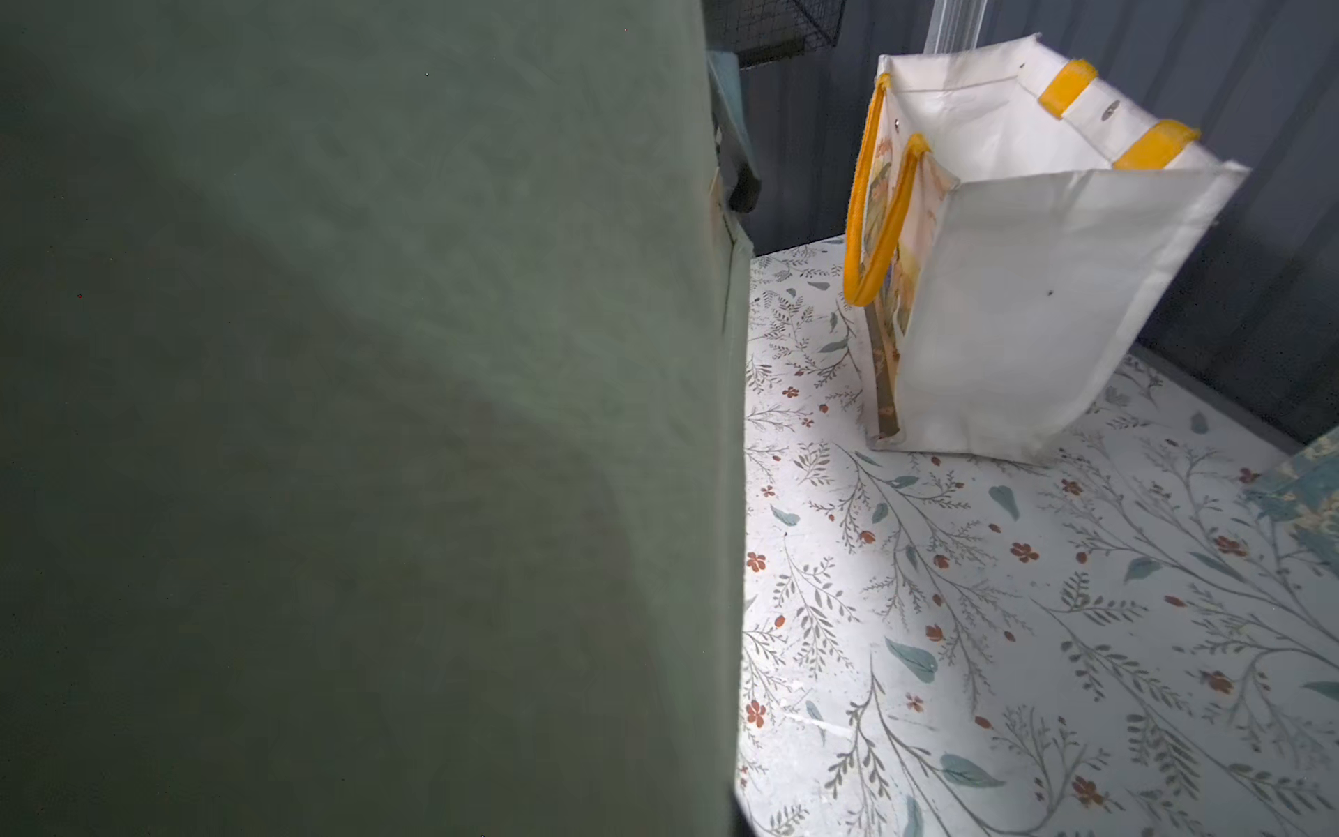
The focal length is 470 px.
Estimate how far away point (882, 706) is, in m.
0.308
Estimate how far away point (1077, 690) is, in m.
0.298
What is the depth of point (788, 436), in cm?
47.7
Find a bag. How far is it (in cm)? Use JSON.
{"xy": [1034, 204], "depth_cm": 29.3}
